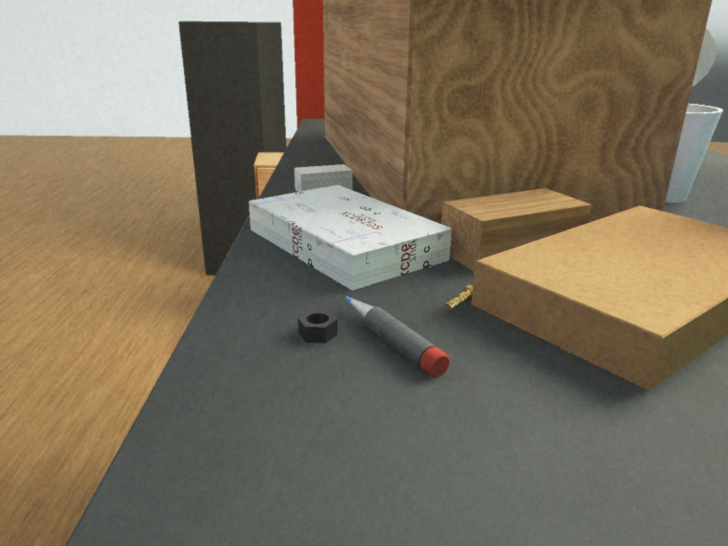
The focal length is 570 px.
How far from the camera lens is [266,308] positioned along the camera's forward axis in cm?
34.9

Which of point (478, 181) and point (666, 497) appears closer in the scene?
point (666, 497)

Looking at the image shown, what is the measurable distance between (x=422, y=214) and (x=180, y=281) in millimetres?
1899

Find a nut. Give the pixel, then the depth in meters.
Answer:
[318, 331], 0.309 meters

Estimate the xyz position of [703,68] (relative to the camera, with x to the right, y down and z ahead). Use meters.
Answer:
(0.393, -0.237, 0.658)

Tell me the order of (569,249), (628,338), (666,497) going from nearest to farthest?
(666,497), (628,338), (569,249)

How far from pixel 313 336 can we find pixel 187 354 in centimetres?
6.7

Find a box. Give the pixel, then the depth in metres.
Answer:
(350, 235), 0.394 metres

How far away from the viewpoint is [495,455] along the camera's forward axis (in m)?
0.233

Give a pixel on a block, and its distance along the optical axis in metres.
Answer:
(508, 221), 0.396 metres

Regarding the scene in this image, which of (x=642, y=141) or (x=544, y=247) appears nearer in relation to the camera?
(x=544, y=247)

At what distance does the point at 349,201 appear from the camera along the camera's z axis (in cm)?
47.0

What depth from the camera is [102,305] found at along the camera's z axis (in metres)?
2.014

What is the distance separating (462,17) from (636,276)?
219mm

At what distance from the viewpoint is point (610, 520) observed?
20.3 centimetres

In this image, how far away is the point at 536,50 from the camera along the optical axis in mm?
426

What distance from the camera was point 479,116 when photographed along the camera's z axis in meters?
0.438

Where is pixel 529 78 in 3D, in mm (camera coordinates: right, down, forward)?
(127, -148, 434)

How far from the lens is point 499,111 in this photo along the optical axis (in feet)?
1.441

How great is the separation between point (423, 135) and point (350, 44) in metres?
0.246
